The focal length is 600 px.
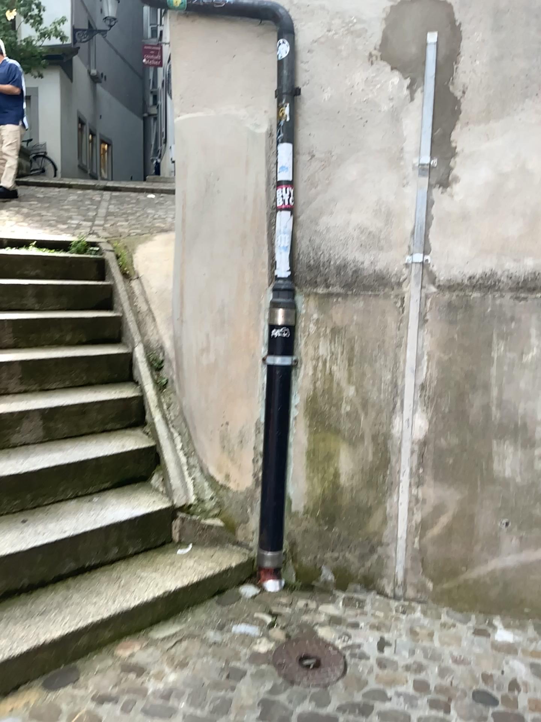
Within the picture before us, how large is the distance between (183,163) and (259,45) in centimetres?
61

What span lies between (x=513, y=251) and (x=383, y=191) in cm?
59

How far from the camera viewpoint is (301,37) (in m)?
2.60

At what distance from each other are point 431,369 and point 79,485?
164cm

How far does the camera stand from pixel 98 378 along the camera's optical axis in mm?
3338

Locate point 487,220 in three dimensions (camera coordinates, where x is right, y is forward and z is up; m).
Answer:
(0.89, 2.44, 0.54)

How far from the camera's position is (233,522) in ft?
8.95

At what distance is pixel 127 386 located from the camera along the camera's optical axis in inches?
130

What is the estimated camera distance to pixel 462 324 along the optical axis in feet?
8.05

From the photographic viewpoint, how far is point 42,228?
4.73m

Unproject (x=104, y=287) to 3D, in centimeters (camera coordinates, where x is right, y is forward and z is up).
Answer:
(-112, 409, 44)

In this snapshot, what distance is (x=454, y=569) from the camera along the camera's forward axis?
247 cm

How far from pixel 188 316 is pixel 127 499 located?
0.88 meters

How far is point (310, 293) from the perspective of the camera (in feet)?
8.64

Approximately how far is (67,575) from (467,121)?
244cm

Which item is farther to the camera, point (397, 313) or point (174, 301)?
point (174, 301)

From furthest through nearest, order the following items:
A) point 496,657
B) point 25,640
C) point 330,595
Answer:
point 330,595 > point 496,657 > point 25,640

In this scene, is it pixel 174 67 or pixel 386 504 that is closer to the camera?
pixel 386 504

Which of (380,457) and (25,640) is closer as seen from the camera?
(25,640)

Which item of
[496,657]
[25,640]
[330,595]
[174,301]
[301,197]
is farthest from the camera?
[174,301]

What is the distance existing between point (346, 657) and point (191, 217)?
6.38 ft

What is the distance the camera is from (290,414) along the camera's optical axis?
8.57 ft

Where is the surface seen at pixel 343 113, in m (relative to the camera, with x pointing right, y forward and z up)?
(0.32, 2.59, 1.03)
